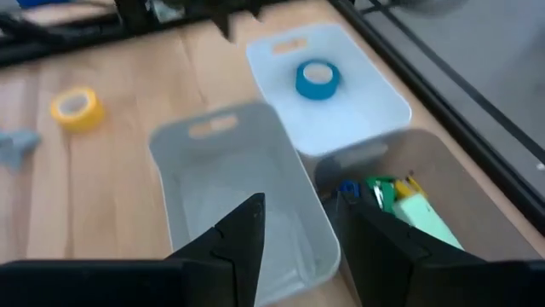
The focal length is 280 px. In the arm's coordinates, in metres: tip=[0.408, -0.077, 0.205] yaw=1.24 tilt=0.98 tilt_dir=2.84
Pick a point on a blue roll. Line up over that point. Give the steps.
Blue roll: at (318, 78)
Where the gripper would land: (292, 292)
Offset right in the image: about 0.047 m
Offset up in the image: about 0.271 m
Image right, in the arm's axes = (cos(yaw), sin(yaw)) = (cos(1.24), sin(1.24)) = (0.325, 0.946)
Image up, in the arm's axes = (-sin(yaw), cos(yaw)) = (-0.946, 0.325)
Move = offset right * image right + offset up * image up = 0.047 * (0.325, 0.946) + 0.271 * (-0.946, 0.325) = (-0.241, 0.133) m
Target = tip + move = (0.408, -0.077) + (-0.241, 0.133) = (0.167, 0.056) m
Distance to move = sqrt((-0.241)^2 + 0.133^2) = 0.275 m
Lined up before the move (within 0.02 m)? 0.275 >= 0.02, so no
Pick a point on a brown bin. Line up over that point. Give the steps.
Brown bin: at (477, 196)
Where the gripper would land: (292, 292)
Offset right in the image: about 0.174 m
Offset up in the image: about 0.069 m
Image right, in the arm's axes = (cos(yaw), sin(yaw)) = (cos(1.24), sin(1.24)) = (0.325, 0.946)
Image up, in the arm's axes = (-sin(yaw), cos(yaw)) = (-0.946, 0.325)
Move = offset right * image right + offset up * image up = 0.174 * (0.325, 0.946) + 0.069 * (-0.946, 0.325) = (-0.009, 0.187) m
Target = tip + move = (0.408, -0.077) + (-0.009, 0.187) = (0.399, 0.110) m
Distance to move = sqrt((-0.009)^2 + 0.187^2) = 0.187 m
Lined up before the move (within 0.02 m)? 0.187 >= 0.02, so no
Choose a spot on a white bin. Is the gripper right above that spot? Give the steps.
White bin: at (366, 111)
Where the gripper would land: (292, 292)
Offset right in the image: about 0.108 m
Offset up in the image: about 0.217 m
Image right, in the arm's axes = (cos(yaw), sin(yaw)) = (cos(1.24), sin(1.24)) = (0.325, 0.946)
Image up, in the arm's axes = (-sin(yaw), cos(yaw)) = (-0.946, 0.325)
Move = offset right * image right + offset up * image up = 0.108 * (0.325, 0.946) + 0.217 * (-0.946, 0.325) = (-0.170, 0.173) m
Target = tip + move = (0.408, -0.077) + (-0.170, 0.173) = (0.238, 0.096) m
Distance to move = sqrt((-0.170)^2 + 0.173^2) = 0.243 m
Lined up (within 0.02 m)? 0.243 >= 0.02, so no
